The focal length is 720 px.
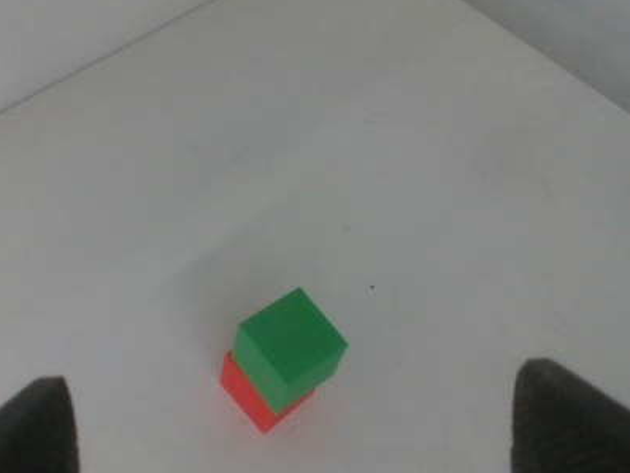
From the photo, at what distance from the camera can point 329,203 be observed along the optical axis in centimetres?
65.8

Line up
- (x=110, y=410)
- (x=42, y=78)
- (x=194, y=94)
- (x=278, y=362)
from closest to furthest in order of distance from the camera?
1. (x=278, y=362)
2. (x=110, y=410)
3. (x=42, y=78)
4. (x=194, y=94)

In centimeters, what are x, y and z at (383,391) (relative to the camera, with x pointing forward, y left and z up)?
(54.8, -5.1, -11.7)

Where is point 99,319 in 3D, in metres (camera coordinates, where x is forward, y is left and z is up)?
(0.556, 0.169, -0.066)

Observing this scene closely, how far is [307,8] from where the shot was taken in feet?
2.729

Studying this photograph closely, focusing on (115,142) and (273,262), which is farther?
(115,142)

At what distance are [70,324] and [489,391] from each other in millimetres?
327

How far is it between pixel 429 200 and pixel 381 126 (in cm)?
10.3

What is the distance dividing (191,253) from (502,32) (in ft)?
1.563

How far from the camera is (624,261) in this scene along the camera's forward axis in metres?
0.657

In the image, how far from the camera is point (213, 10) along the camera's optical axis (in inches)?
31.69

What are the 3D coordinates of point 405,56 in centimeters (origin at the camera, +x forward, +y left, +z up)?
(80.3, -9.9, 19.9)

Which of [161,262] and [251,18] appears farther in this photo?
[251,18]

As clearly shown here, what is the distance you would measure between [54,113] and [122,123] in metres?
0.065

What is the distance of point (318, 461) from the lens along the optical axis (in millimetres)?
509

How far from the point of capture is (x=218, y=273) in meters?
0.598

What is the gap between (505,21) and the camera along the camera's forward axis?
3.165 feet

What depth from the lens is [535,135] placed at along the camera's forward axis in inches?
29.37

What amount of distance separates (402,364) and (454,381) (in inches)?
1.63

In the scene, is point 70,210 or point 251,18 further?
point 251,18

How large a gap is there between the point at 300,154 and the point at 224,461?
30.8cm

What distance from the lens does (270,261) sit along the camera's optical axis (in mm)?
612

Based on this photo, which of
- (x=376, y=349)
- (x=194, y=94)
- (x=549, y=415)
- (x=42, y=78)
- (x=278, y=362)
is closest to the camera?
(x=549, y=415)
